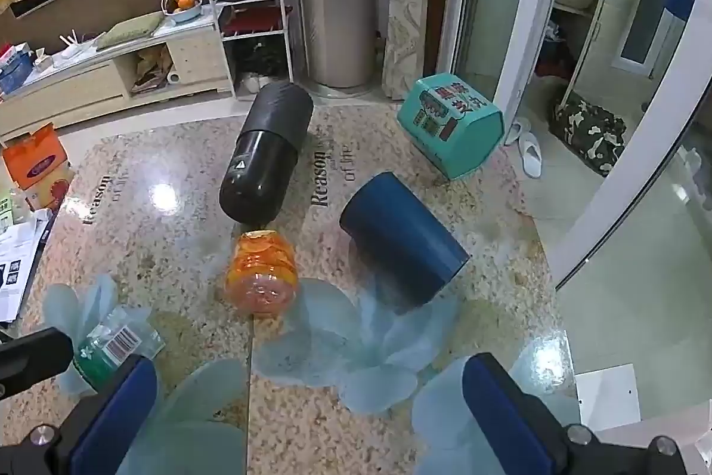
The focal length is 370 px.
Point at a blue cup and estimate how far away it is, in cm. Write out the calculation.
Location: (392, 228)
Edges: (356, 192), (445, 284)
Apparent size = sqrt((445 - 356)^2 + (284 - 192)^2) = 128 px
Actual size: about 11.4 cm
Distance from the camera = focal length * actual size / apparent size = 370 * 11.4 / 128 = 33.0 cm
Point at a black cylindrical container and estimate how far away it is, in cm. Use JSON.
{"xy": [263, 161], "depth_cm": 36.4}
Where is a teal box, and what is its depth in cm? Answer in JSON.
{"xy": [452, 123], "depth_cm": 34.9}
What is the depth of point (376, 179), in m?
0.329
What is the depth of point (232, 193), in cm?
35.6
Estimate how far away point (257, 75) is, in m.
1.690
